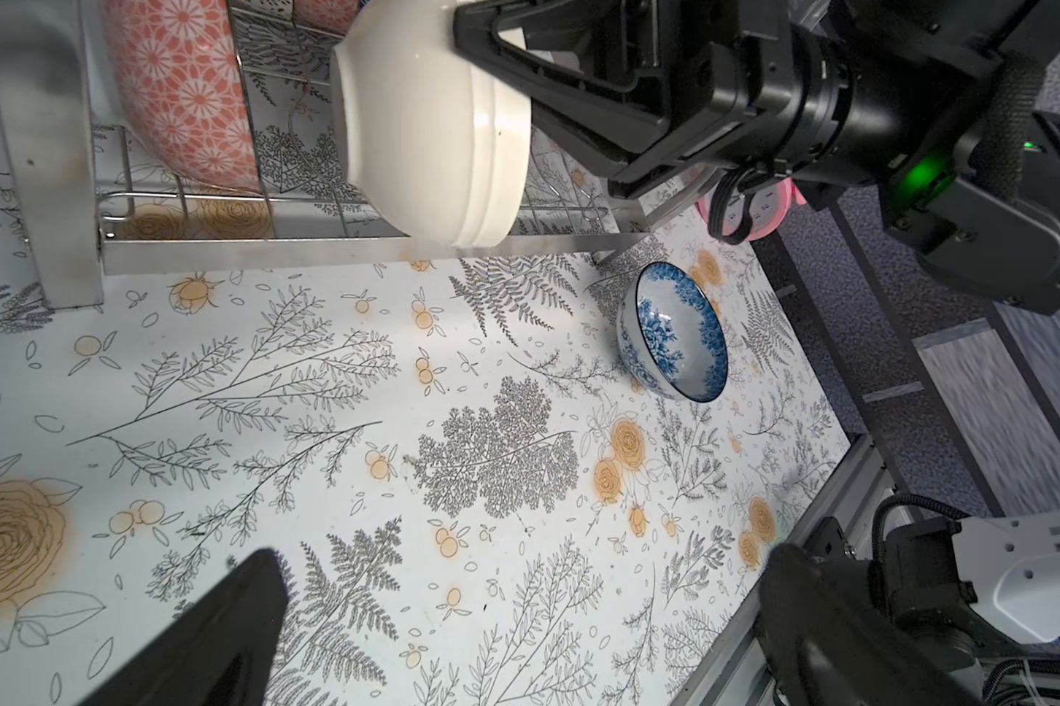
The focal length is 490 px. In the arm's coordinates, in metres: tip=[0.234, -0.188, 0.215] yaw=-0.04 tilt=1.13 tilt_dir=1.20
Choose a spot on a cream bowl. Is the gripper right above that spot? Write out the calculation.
Cream bowl: at (433, 111)
Going straight down, the gripper lands at: (279, 598)
Error right in the picture ≈ -0.019 m (as if seen from straight overhead; perspective puts the point's pixel right of the landing spot)
Error up in the picture ≈ 0.135 m
Picture right, in the arm's axes = (cos(yaw), sin(yaw)) = (cos(-0.04), sin(-0.04)) = (0.999, -0.040)
Picture up, in the arm's axes = (-sin(yaw), cos(yaw)) = (0.040, 0.999)
Move = error right · picture right + error up · picture up = -0.019 · (0.999, -0.040) + 0.135 · (0.040, 0.999) = (-0.014, 0.136) m
Goal = tip + move = (0.234, -0.188) + (-0.014, 0.136) = (0.220, -0.052) m
Length of the move = √((-0.014)² + 0.136²) = 0.137 m
Lined up (within 0.02 m)? 0.137 ≥ 0.02, so no
